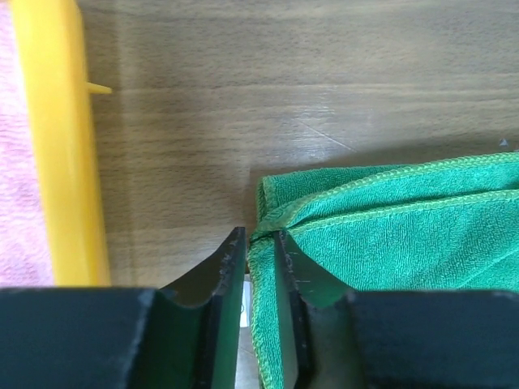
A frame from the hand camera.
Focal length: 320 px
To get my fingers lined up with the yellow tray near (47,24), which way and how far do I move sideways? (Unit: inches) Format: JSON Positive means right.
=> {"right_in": -2.0}
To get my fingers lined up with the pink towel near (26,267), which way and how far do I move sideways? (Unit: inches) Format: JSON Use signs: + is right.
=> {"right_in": -3.8}
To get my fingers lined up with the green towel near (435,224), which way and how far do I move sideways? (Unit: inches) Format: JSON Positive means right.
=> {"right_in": 3.7}
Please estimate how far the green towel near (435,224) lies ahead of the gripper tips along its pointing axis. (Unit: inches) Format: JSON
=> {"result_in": 0.4}
